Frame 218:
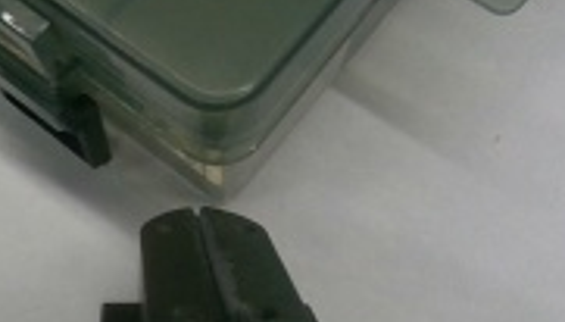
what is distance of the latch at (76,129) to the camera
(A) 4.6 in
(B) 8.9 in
A
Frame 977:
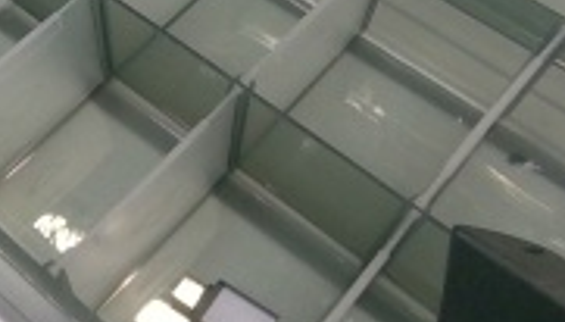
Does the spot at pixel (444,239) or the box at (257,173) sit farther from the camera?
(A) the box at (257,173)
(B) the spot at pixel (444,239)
A
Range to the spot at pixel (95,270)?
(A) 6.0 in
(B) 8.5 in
A
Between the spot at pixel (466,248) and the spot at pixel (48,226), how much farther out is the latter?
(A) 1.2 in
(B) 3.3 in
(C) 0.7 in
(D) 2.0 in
B
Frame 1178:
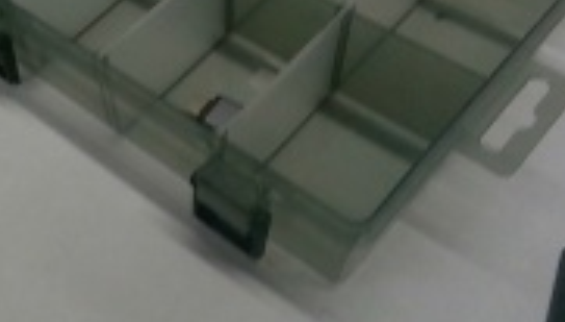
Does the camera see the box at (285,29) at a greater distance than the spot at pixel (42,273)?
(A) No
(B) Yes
B
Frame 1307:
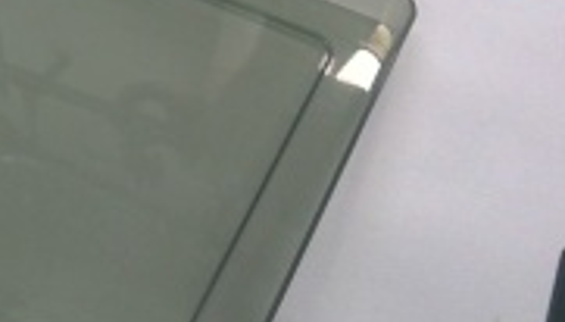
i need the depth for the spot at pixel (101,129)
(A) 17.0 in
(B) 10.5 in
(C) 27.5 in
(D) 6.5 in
D
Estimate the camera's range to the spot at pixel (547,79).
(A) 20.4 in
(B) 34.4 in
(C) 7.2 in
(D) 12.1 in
C
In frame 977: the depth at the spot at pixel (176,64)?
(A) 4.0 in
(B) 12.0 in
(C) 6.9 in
C
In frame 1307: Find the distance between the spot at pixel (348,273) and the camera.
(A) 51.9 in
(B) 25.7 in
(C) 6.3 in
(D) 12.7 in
C
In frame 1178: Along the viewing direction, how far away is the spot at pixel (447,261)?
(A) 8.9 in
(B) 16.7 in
A
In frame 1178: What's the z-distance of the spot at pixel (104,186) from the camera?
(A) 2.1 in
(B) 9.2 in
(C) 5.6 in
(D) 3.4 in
B
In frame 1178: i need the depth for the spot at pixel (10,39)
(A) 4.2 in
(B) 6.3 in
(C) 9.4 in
C
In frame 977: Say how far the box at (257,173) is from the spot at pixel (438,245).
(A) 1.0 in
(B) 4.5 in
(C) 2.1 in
C
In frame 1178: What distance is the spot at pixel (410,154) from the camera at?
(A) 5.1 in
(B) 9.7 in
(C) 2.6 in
B
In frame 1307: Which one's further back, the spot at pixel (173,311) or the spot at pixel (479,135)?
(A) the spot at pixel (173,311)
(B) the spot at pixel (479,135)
B
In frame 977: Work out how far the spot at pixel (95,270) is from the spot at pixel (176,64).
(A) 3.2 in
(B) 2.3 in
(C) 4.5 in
B
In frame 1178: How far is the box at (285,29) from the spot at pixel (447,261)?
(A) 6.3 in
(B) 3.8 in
B
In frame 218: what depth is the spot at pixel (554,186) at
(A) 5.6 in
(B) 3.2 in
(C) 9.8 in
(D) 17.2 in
A
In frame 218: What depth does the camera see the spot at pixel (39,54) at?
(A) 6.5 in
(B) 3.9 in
B
